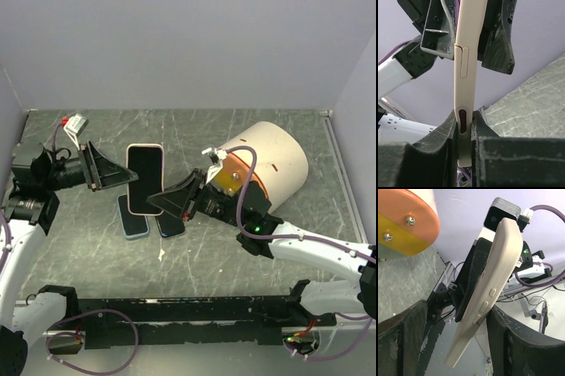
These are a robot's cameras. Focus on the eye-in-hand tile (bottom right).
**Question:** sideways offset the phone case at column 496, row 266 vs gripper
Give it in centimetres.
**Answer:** It comes to 2.7 cm to the right.

